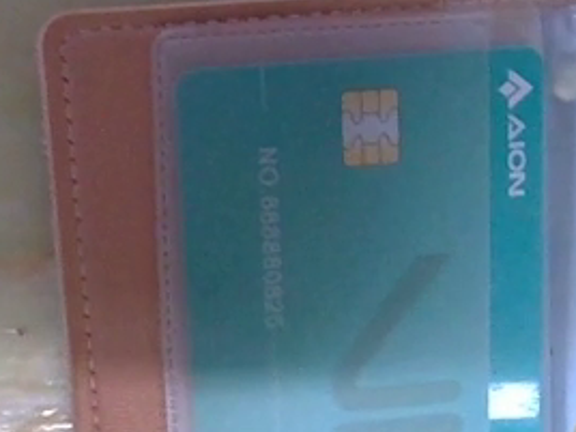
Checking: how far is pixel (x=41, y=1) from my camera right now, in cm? ~11.9 cm
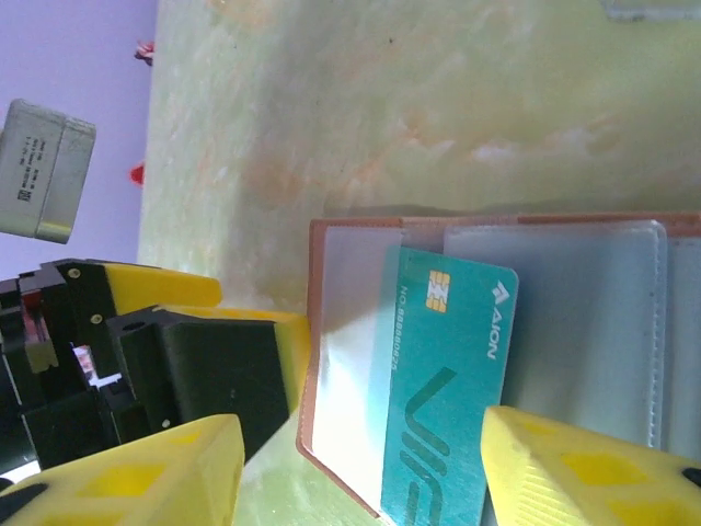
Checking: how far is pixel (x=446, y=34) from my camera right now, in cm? ~14.1 cm
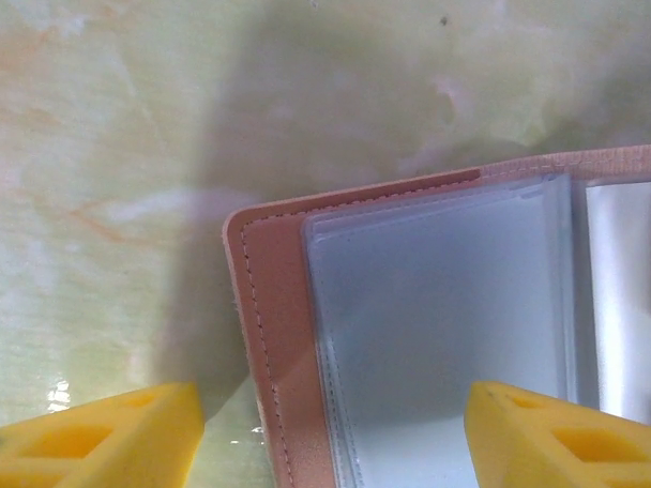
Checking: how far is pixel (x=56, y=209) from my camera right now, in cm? ~8.1 cm
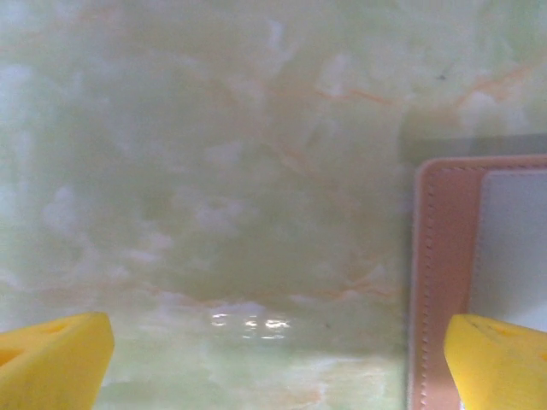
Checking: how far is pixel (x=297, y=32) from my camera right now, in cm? ~9.3 cm
